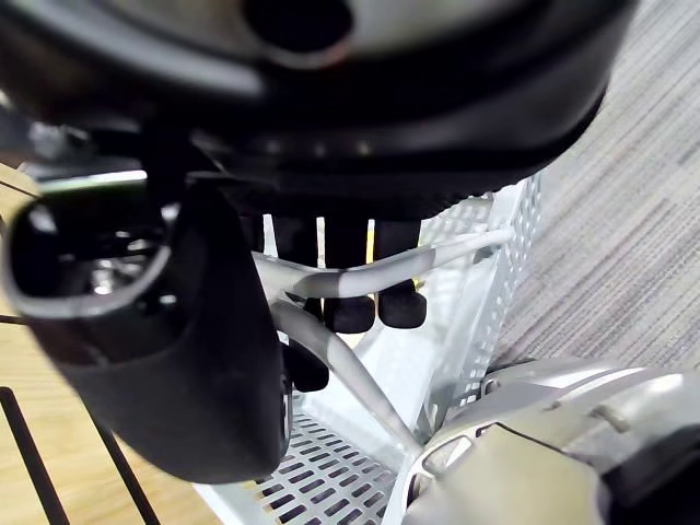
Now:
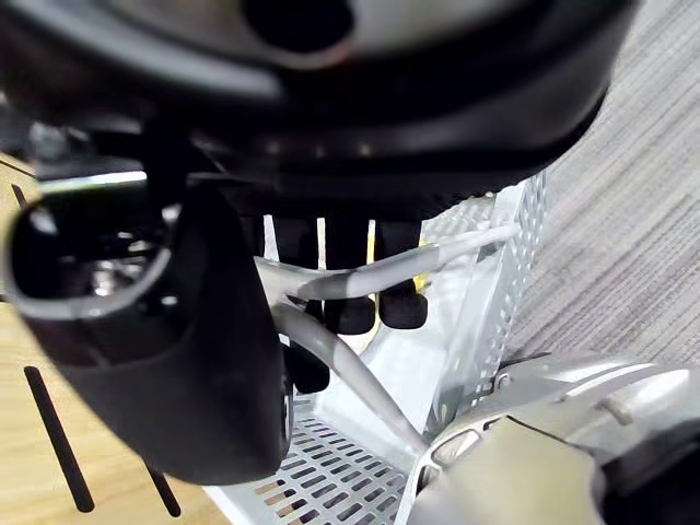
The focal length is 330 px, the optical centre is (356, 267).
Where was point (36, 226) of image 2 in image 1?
on the gripper
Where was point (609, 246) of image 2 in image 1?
[589, 251]
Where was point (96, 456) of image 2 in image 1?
[74, 478]
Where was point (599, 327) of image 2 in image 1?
[581, 331]
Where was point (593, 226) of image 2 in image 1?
[573, 231]
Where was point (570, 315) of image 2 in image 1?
[552, 319]
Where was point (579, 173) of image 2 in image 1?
[559, 178]
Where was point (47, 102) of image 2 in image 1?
on the gripper
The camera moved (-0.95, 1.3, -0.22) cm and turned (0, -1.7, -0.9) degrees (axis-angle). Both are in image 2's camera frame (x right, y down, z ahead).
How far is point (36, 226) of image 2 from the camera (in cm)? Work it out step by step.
Match in image 1: it moves with the camera, so can't triangulate
Depth ~ 4.3 cm
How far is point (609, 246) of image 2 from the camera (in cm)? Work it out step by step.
Match in image 1: (589, 251)
Lens distortion: small
With the camera's turn undone = (589, 251) rotated by (0, 1.7, 0.9) degrees = (604, 254)
Parallax in y = 254 - 246 = 8 px, too small to triangulate
Depth ~ 56.9 cm
